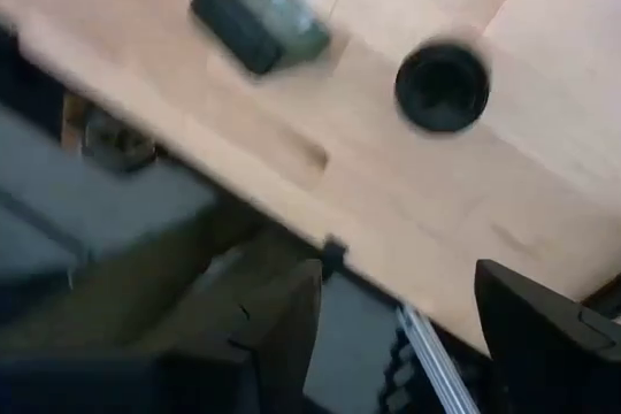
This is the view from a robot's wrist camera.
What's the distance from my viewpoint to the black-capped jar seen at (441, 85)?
Close to 16.8 cm.

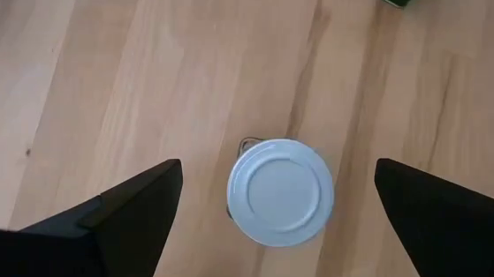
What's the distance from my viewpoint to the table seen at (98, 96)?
Close to 22.1 cm.

